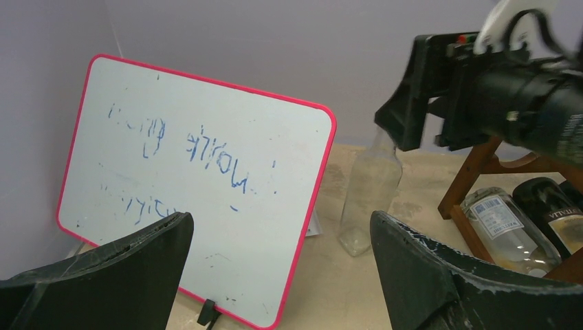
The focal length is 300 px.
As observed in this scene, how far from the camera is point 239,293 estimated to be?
38.9 cm

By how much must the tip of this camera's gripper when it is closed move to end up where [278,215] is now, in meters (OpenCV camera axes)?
(-0.015, 0.035, 0.224)

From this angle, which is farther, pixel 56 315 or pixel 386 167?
pixel 386 167

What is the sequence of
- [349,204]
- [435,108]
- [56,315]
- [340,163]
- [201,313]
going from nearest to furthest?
[56,315] → [435,108] → [201,313] → [349,204] → [340,163]

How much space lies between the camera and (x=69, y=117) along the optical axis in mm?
506

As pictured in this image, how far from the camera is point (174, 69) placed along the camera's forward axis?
63.9cm

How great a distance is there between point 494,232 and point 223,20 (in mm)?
608

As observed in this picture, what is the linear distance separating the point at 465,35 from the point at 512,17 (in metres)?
0.035

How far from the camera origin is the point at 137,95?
443 mm

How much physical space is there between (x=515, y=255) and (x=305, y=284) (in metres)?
0.329

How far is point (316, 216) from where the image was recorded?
562mm

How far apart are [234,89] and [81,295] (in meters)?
0.351

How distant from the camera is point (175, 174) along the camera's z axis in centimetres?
42.1

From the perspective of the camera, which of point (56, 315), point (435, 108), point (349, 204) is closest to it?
point (56, 315)

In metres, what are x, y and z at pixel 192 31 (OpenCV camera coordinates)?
(-0.205, -0.271, 0.585)

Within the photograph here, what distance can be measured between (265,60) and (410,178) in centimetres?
40.5

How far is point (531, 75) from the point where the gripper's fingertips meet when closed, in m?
0.208

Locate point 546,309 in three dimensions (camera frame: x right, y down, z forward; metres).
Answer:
(0.040, 0.023, 0.047)

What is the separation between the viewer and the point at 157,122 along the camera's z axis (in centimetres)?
43.1

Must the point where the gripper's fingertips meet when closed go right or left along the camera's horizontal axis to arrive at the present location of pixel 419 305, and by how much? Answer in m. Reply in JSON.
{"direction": "right", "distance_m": 0.045}

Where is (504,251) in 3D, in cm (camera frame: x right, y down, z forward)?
(32.9, 13.3, 46.2)

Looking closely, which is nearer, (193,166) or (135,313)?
(135,313)

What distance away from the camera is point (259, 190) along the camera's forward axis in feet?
1.249

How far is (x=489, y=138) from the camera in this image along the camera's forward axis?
27.9 cm

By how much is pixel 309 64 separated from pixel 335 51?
5.9cm

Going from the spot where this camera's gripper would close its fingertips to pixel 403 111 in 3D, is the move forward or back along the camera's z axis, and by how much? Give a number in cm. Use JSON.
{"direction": "forward", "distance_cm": 13.8}
